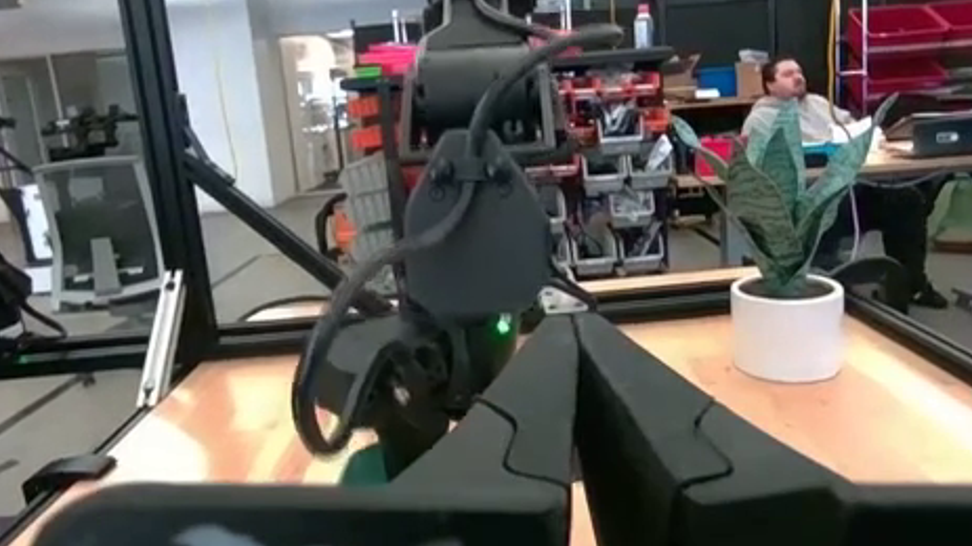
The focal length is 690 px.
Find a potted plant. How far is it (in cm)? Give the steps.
Position in the image: (782, 208)
Endpoints: (772, 125), (805, 381)
Apparent size = sqrt((805 - 772)^2 + (381 - 125)^2) = 258 px
Actual size ≈ 22.2 cm
Distance = focal length * actual size / apparent size = 690 * 22.2 / 258 = 59.4 cm
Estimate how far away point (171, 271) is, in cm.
73.0
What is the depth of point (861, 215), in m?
2.877
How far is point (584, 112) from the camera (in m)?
2.272
